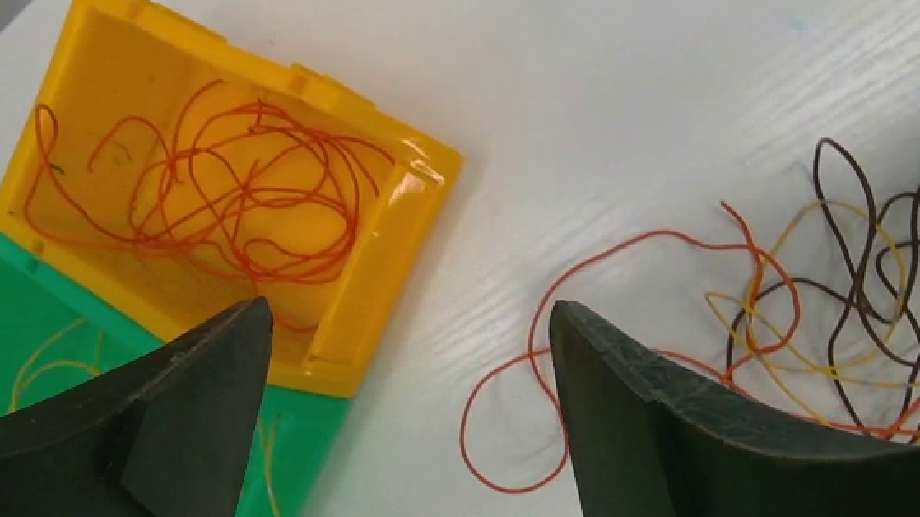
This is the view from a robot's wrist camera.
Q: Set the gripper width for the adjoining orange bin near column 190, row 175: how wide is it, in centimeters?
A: 12.1 cm.
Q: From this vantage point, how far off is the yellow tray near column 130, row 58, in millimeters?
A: 313 mm.
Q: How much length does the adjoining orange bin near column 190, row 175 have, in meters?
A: 0.183 m.
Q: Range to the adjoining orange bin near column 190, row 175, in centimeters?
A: 32.2 cm.
